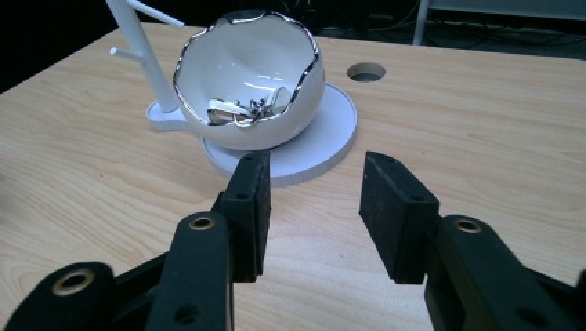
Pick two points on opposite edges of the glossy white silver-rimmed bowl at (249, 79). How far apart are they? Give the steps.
Physical size: about 13.3 cm
Edges: (173, 80), (324, 80)
Size in pixels = 324 - 173 = 151 px
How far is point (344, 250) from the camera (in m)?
0.228
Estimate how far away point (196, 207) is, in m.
0.275
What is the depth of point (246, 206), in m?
0.074
